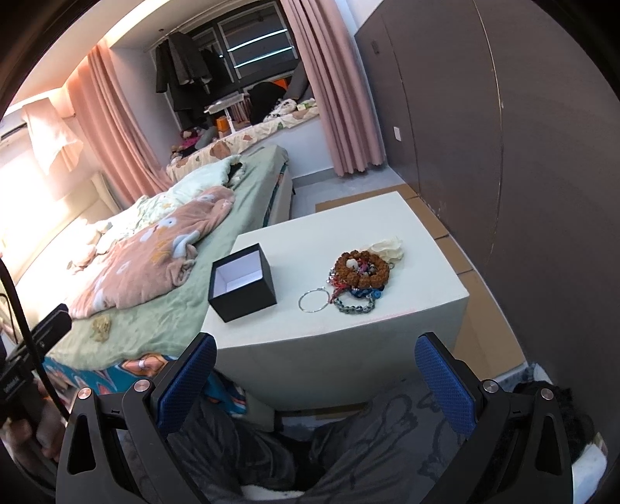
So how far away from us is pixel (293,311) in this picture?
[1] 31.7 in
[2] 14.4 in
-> 2
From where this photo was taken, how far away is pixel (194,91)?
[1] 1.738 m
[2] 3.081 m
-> 1
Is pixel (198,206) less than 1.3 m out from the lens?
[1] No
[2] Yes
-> 2
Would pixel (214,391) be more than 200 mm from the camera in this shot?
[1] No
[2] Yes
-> 2
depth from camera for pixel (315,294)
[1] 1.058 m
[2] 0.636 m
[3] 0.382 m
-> 3
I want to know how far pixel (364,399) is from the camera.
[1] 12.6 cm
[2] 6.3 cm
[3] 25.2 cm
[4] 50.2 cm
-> 4
